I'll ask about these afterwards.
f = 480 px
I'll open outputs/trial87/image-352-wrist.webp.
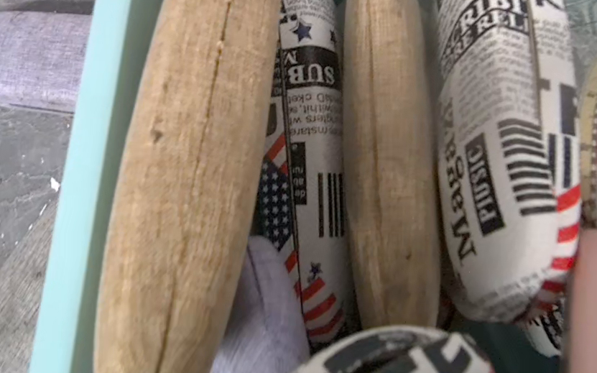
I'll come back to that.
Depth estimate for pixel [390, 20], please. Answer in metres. 0.173
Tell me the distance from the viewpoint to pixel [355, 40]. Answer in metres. 0.180
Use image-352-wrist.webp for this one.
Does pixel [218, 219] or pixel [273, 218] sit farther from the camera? pixel [273, 218]
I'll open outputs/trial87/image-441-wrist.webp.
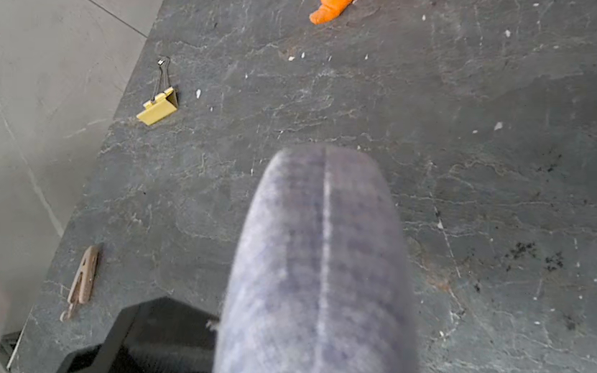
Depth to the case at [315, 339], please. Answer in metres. 0.067
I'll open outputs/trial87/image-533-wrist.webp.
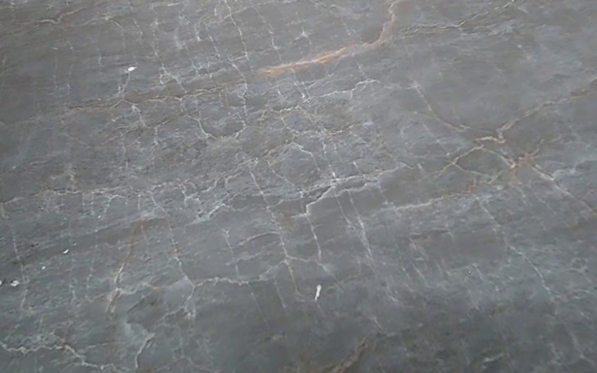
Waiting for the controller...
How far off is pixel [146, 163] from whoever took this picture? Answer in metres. 0.245
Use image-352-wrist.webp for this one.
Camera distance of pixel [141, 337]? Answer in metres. 0.110
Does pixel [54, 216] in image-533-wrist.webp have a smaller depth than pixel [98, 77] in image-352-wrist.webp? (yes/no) No.
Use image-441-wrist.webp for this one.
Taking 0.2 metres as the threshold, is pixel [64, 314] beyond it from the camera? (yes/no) Yes.
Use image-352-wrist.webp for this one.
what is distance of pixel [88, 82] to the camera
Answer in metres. 0.153
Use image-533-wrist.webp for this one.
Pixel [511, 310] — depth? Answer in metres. 0.191
